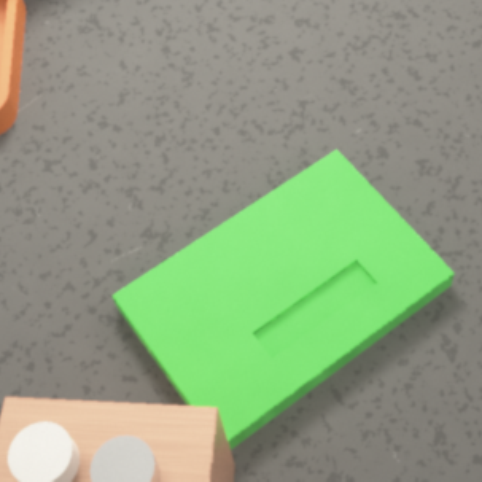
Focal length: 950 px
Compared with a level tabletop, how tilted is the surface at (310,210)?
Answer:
0°.
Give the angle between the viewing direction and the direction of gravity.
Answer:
29°.
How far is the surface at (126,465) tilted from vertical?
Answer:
90°.
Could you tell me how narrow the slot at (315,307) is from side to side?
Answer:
0.6 in.
